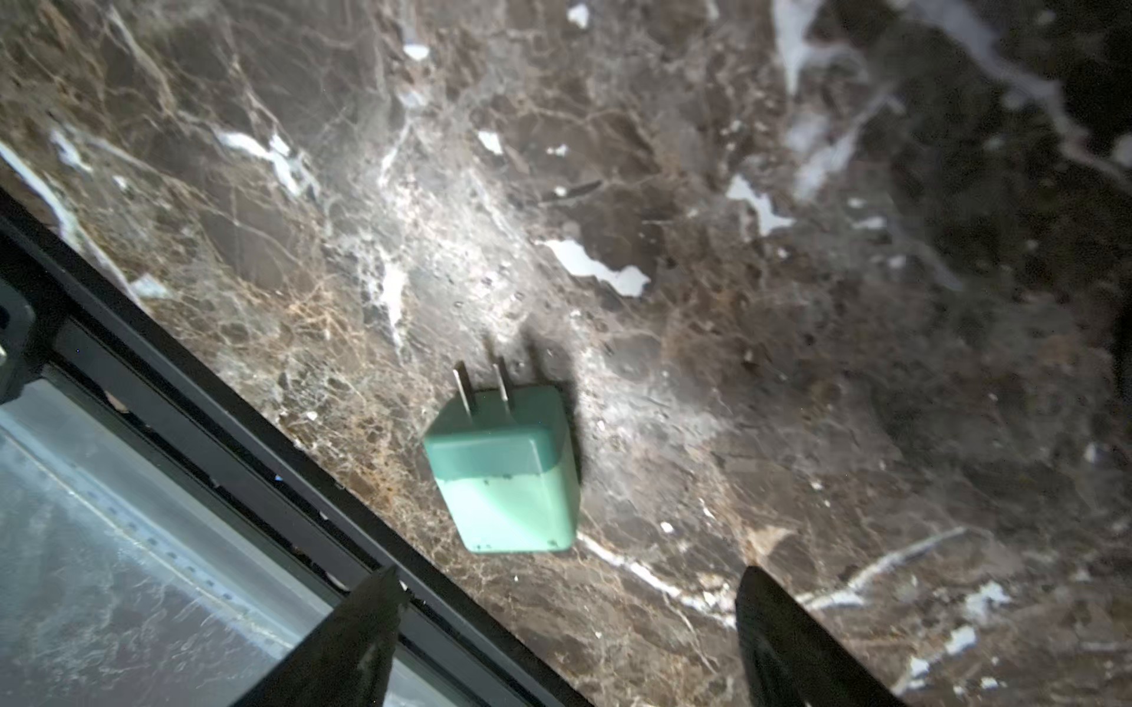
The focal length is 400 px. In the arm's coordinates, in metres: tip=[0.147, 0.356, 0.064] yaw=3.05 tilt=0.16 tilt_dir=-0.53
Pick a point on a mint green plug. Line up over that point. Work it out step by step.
Mint green plug: at (497, 438)
Spot straight below the gripper: (577, 493)
Offset right in the picture ≈ -0.022 m
Offset up in the picture ≈ 0.021 m
Picture right, in the arm's axes = (cos(yaw), sin(yaw)) = (cos(3.05), sin(3.05)) = (-0.996, 0.091)
Picture up, in the arm's axes = (-sin(yaw), cos(yaw)) = (-0.091, -0.996)
Move = offset right × picture right + offset up × picture up = -0.022 × (-0.996, 0.091) + 0.021 × (-0.091, -0.996) = (0.020, -0.023) m
New position = tip + move = (0.147, 0.356) + (0.020, -0.023) = (0.167, 0.333) m
Distance to move = √(0.020² + (-0.023)²) = 0.030 m
Lined up before moving (within 0.02 m)? 0.030 ≥ 0.02, so no
